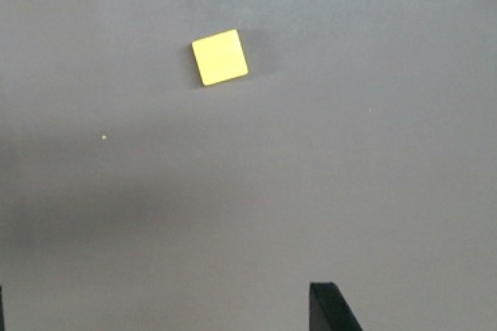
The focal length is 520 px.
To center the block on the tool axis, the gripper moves 0.04 meters right and 0.06 meters up.
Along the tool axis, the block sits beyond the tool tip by 0.41 meters.
